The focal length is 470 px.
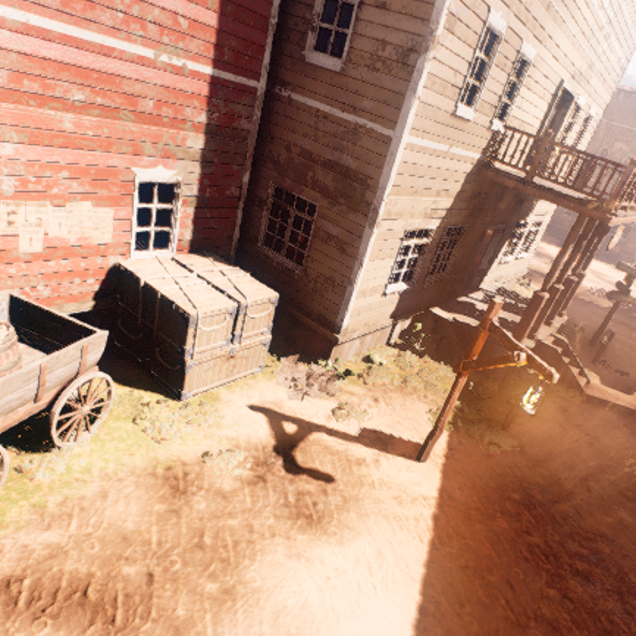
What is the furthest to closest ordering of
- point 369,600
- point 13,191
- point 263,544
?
point 13,191 → point 263,544 → point 369,600

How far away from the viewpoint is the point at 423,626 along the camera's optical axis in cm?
558

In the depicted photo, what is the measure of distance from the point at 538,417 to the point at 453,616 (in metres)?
6.73

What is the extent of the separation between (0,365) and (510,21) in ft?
33.8

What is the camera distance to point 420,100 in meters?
8.31

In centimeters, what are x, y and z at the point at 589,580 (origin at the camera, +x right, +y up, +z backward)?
(441, -426, -686)

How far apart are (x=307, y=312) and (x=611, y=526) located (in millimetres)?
7466

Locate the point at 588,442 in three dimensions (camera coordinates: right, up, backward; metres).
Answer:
(6.62, -3.07, -10.70)

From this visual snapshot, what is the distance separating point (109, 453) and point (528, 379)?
10.9 m

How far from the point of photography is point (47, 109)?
23.2 feet

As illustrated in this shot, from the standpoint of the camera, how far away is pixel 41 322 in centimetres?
718

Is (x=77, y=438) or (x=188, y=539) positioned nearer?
(x=188, y=539)

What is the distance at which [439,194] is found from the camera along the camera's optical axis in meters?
10.6

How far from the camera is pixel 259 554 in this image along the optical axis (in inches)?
237

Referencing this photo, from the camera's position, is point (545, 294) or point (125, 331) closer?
point (125, 331)

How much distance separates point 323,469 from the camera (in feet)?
25.5

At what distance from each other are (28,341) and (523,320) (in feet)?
34.1

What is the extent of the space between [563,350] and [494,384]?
3.84 metres

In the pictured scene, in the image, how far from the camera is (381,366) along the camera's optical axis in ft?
37.2

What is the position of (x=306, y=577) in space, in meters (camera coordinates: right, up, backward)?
(-0.14, -3.41, -5.86)

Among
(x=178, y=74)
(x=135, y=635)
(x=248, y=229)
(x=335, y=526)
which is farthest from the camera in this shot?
(x=248, y=229)

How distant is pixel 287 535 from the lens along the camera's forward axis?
6.41m

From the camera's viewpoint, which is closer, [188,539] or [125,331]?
[188,539]
